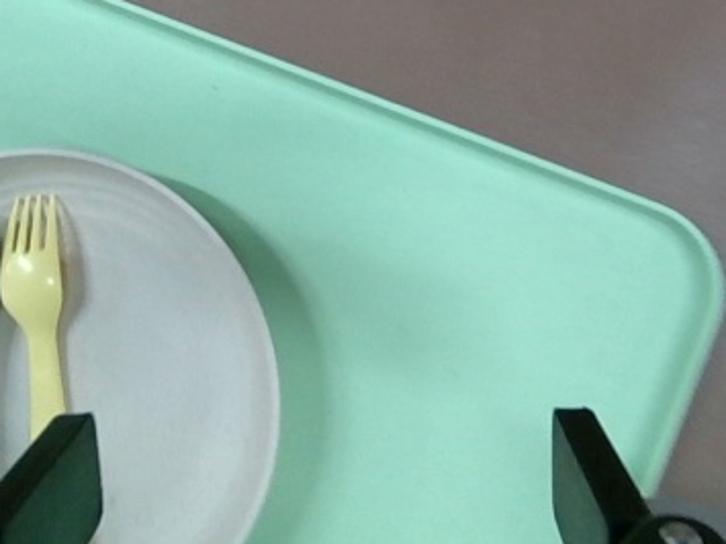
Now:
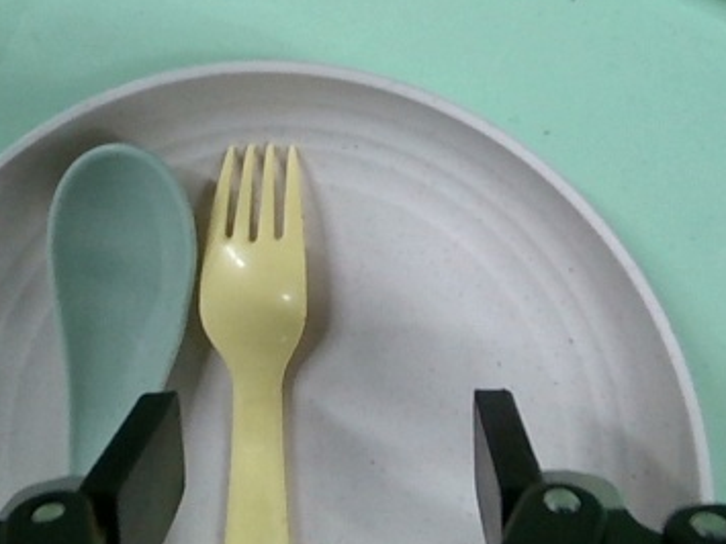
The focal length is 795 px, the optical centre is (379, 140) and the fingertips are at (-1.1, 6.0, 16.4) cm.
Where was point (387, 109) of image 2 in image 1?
[101, 167]
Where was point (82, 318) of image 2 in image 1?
out of view
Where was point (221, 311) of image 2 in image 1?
[14, 295]
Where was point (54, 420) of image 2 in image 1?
out of view
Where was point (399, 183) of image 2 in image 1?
[116, 209]
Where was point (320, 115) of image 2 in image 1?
[66, 175]
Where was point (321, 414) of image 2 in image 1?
[83, 349]
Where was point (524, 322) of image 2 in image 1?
[195, 286]
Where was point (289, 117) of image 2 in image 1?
[48, 177]
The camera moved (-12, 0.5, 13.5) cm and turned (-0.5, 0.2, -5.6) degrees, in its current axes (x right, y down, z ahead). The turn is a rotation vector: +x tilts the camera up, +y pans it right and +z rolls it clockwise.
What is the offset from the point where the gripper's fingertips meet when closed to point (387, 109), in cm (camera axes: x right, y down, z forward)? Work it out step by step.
Same point in image 1: (101, 167)
Lens distortion: small
Without the rotation = (101, 167) rotated by (0.5, -0.2, 5.6) degrees = (97, 133)
Disparity in x = 97 − 387 = -290 px
Pixels from centre = 97 − 379 = -282 px
Depth = (focal length × move right − pixels from centre × move ahead) ÷ disparity = (795 × (-12) − (-282) × 13.5) ÷ (-290) = (-9540 − (-3807)) ÷ (-290) = -5733 ÷ (-290) = 19.8 cm
Right of the camera = (x − centre x) × depth ÷ focal length = (387 − 379) × 19.8 ÷ 795 = 0.2 cm
Down from the camera = (y − centre y) × depth ÷ focal length = (109 − 140) × 19.8 ÷ 795 = -0.8 cm
From the fingertips = (right, down, depth) − fingertips = (0.2, -0.8, 19.8) − (-1.1, 6.0, 16.4) = (1.3, -6.8, 3.4) cm
Is that point where the fingertips would close? no
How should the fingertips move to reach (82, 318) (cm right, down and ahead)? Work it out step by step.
Same point in image 1: out of view, so can't triangulate
Depth by eye ≈ 19.8 cm
Right of the camera = (x − centre x) × depth ÷ focal length = (82 − 379) × 19.8 ÷ 795 = -7.4 cm
Down from the camera = (y − centre y) × depth ÷ focal length = (318 − 140) × 19.8 ÷ 795 = 4.4 cm
From the fingertips = (right, down, depth) − fingertips = (-7.4, 4.4, 19.8) − (-1.1, 6.0, 16.4) = (-6.3, -1.6, 3.4) cm
Is that point where the fingertips would close? no
